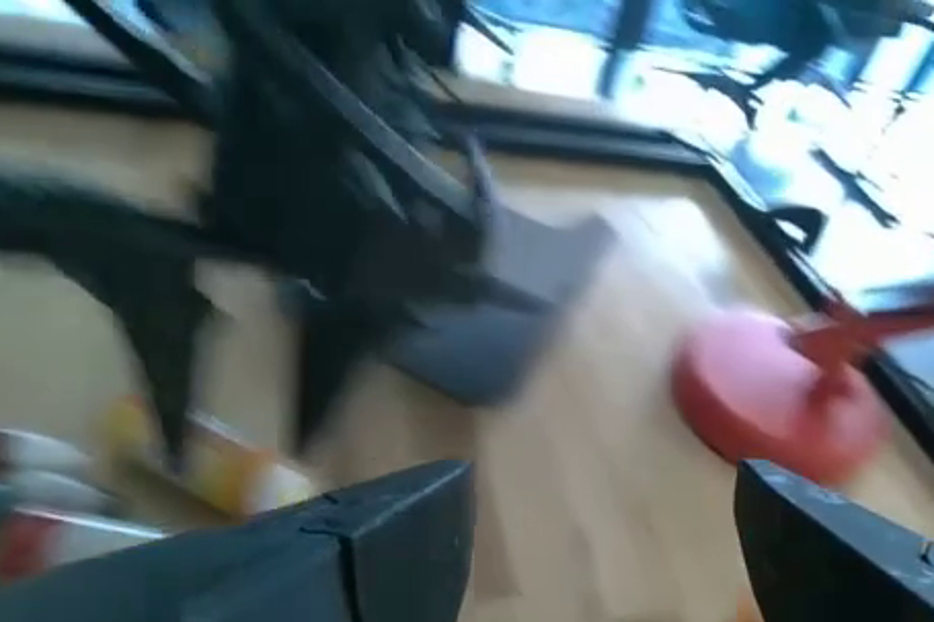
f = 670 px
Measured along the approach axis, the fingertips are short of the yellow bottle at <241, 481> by 163 mm.
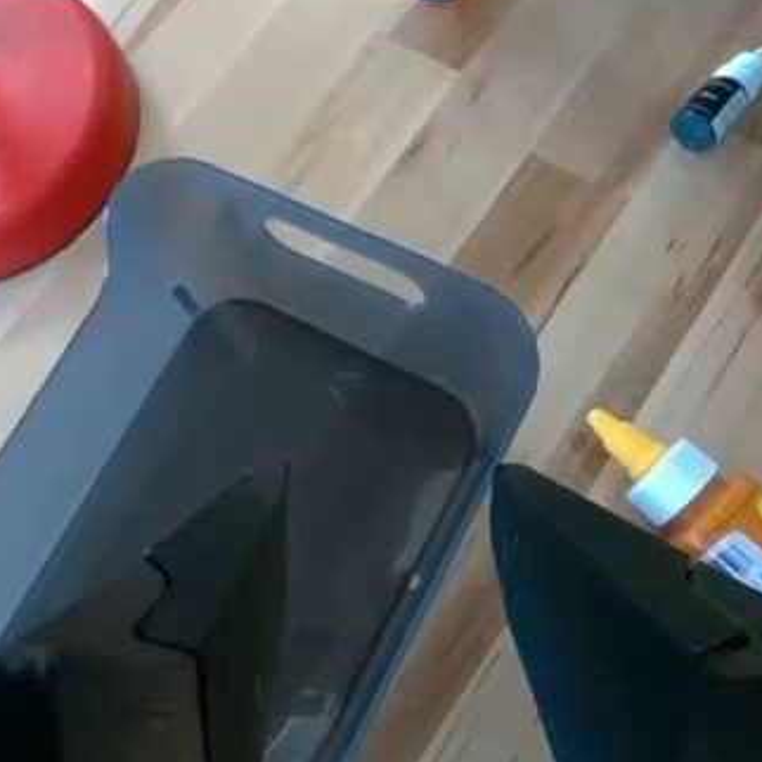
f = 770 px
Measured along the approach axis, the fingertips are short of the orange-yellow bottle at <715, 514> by 105 mm.
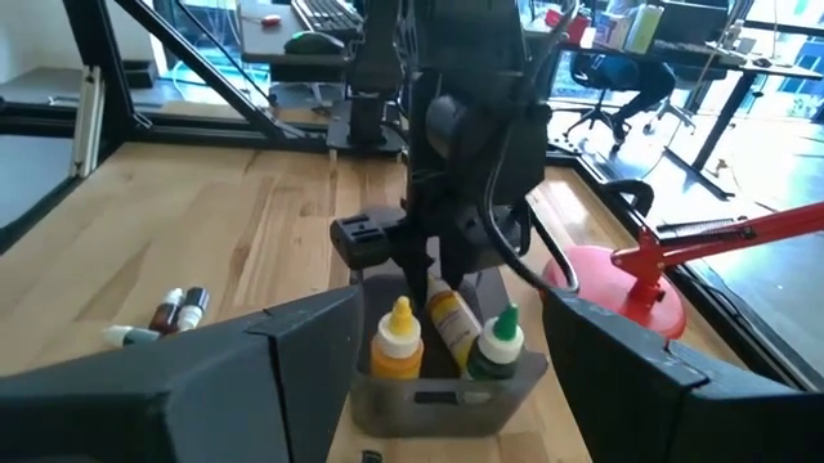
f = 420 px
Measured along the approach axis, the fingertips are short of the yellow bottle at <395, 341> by 126 mm.
